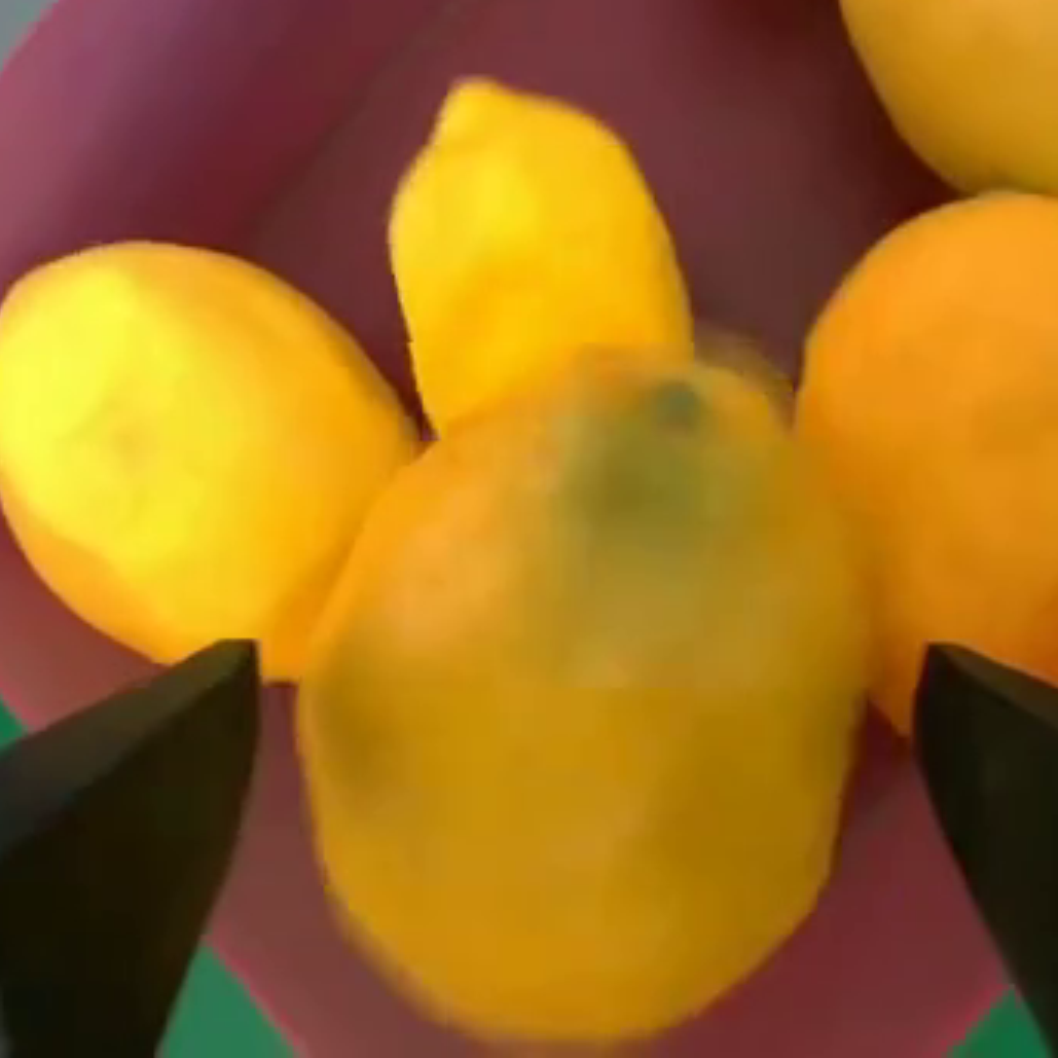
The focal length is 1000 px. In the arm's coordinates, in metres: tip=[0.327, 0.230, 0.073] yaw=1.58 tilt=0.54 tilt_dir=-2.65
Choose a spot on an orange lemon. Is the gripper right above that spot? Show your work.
Orange lemon: at (590, 689)
Going straight down, the gripper lands at: (597, 685)
Error right in the picture ~ 0.001 m
Error up in the picture ~ -0.001 m
Picture right, in the arm's axes = (cos(yaw), sin(yaw)) = (cos(1.58), sin(1.58)) = (-0.009, 1.000)
Picture up, in the arm's axes = (-sin(yaw), cos(yaw)) = (-1.000, -0.009)
Move = error right * picture right + error up * picture up = 0.001 * (-0.009, 1.000) + (-0.001) * (-1.000, -0.009) = (0.001, 0.001) m
Goal = tip + move = (0.327, 0.230) + (0.001, 0.001) = (0.328, 0.231) m
Length of the move = sqrt(0.001**2 + 0.001**2) = 0.001 m
Lined up (within 0.02 m)? 0.001 < 0.02, so yes
